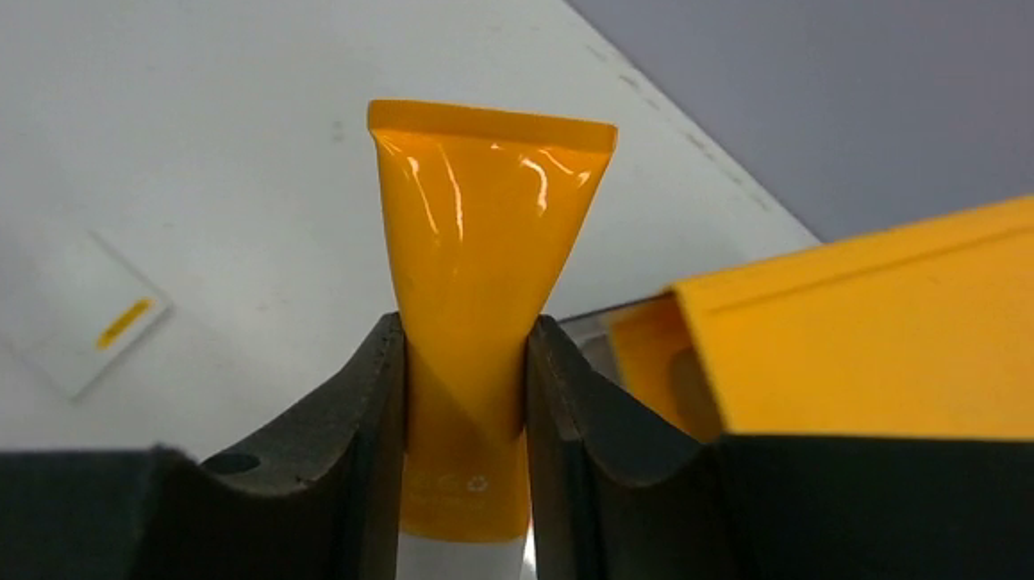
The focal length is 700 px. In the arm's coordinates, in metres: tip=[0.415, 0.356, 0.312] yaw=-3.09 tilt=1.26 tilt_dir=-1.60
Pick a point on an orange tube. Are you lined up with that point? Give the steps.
Orange tube: at (484, 188)
Where the gripper would land if it went straight down: (461, 329)
Gap right in the image ~ -0.005 m (measured in the arm's xy plane; from this camera angle, the point appears right of the landing spot)
Gap up in the image ~ 0.013 m
Image right, in the arm's axes = (cos(yaw), sin(yaw)) = (cos(-3.09), sin(-3.09)) = (-0.999, -0.052)
Image up, in the arm's axes = (-sin(yaw), cos(yaw)) = (0.052, -0.999)
Move = gap right * image right + gap up * image up = -0.005 * (-0.999, -0.052) + 0.013 * (0.052, -0.999) = (0.006, -0.013) m
Goal = tip + move = (0.415, 0.356) + (0.006, -0.013) = (0.421, 0.343) m
Distance to move = sqrt(0.006**2 + (-0.013)**2) = 0.014 m
Lined up (within 0.02 m)? 0.014 < 0.02, so yes
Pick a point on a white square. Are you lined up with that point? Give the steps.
White square: at (88, 307)
Where the gripper would land if it went straight down: (461, 329)
Gap right in the image ~ -0.167 m
Gap up in the image ~ 0.086 m
Image right, in the arm's axes = (cos(yaw), sin(yaw)) = (cos(-3.09), sin(-3.09)) = (-0.999, -0.052)
Image up, in the arm's axes = (-sin(yaw), cos(yaw)) = (0.052, -0.999)
Move = gap right * image right + gap up * image up = -0.167 * (-0.999, -0.052) + 0.086 * (0.052, -0.999) = (0.171, -0.077) m
Goal = tip + move = (0.415, 0.356) + (0.171, -0.077) = (0.586, 0.279) m
Distance to move = sqrt(0.171**2 + (-0.077)**2) = 0.188 m
Lined up (within 0.02 m)? 0.188 >= 0.02, so no
